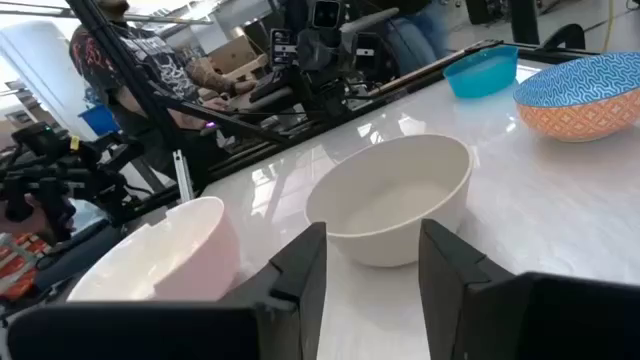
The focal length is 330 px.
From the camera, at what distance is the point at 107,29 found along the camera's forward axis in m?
0.64

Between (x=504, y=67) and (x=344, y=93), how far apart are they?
306 mm

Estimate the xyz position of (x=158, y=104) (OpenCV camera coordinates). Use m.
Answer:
(-0.366, -0.174, 0.730)

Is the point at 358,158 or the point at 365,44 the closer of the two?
the point at 358,158

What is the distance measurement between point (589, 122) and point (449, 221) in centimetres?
17.9

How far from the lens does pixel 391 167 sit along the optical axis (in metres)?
0.39

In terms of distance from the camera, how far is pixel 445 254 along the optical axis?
0.243 ft

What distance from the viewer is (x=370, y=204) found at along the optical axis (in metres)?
0.39

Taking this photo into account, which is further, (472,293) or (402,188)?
(402,188)

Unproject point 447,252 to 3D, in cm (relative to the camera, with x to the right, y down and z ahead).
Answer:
(3.0, 1.6, 7.5)

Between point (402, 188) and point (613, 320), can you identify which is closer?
point (613, 320)

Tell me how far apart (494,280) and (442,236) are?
21mm

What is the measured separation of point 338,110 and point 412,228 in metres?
0.49

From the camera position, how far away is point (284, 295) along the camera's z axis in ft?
0.20

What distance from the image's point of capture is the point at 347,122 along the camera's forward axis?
0.72 meters

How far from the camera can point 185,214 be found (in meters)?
0.42

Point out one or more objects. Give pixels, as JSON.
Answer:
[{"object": "beige-grey bowl", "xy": [394, 209]}]

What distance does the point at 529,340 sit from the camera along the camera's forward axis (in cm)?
4.3
